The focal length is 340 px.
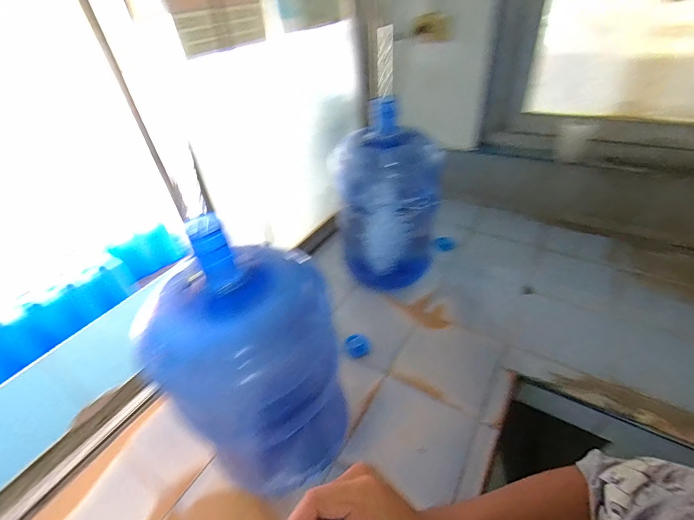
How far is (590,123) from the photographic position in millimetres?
996

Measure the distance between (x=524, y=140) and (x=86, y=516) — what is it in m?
1.346

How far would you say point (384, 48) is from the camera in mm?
673

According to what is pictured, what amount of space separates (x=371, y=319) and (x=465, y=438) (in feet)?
1.050

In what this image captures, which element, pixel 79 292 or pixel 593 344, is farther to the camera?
pixel 79 292

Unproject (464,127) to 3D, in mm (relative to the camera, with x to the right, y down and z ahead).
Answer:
(391, -443, 1134)

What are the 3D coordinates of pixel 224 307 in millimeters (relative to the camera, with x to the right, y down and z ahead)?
(-153, 59, 425)

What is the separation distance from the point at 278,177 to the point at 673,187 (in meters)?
1.243

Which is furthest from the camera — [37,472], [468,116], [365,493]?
[468,116]

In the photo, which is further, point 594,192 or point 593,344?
point 594,192

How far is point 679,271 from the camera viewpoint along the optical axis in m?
0.924

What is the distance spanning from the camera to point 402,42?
1042mm

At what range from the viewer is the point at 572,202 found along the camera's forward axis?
1.065 m

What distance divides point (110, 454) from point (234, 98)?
1.130 meters

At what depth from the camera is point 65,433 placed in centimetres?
70.8

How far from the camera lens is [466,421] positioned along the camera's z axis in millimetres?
660

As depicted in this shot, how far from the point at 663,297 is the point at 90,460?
139.5 cm

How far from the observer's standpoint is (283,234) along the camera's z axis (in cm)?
144.9

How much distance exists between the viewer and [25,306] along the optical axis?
2.098 metres

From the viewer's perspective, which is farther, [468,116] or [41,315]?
[41,315]

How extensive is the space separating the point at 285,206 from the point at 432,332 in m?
0.853

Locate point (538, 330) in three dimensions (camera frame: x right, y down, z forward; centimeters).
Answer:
(50.0, 18.5, 90.5)

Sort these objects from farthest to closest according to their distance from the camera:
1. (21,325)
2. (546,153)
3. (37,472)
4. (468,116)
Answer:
(21,325)
(468,116)
(546,153)
(37,472)
